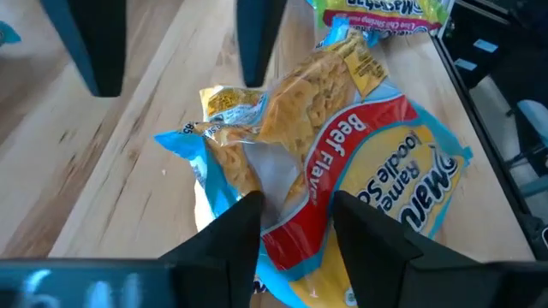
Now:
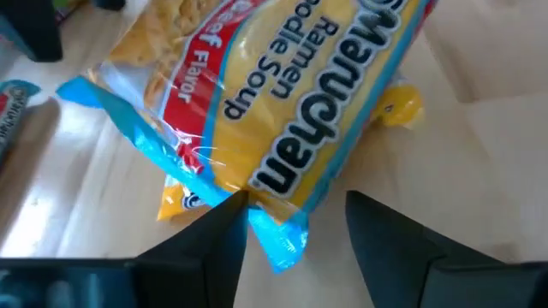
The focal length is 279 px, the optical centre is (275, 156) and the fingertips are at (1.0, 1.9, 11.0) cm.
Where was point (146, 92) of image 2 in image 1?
[294, 184]
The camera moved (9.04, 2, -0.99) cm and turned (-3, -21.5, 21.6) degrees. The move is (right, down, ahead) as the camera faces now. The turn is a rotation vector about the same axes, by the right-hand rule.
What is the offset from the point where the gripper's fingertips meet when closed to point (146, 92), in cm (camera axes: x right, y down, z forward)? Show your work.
Match in image 1: (294, 184)
Lens distortion: small
Corrected for the turn = (294, 184) rotated by (3, 21.5, -21.6) degrees = (412, 141)
Shift in x = 412 - 146 = 266 px
Pixels from centre = 412 - 275 = 137 px
Depth = (focal length * move right - pixels from centre * move ahead) / shift = (279 * 9.04 - 137 * (-0.99)) / 266 = (2522.16 - (-135.63)) / 266 = 2657.79 / 266 = 10.0 cm
Right of the camera = (x - centre x) * depth / focal length = (146 - 275) * 10.0 / 279 = -4.6 cm
Down from the camera = (y - centre y) * depth / focal length = (92 - 156) * 10.0 / 279 = -2.3 cm
From the fingertips = (right, down, depth) - fingertips = (-4.6, -2.3, 10.0) - (1.0, 1.9, 11.0) = (-5.6, -4.2, -1.0) cm
Between the fingers? no
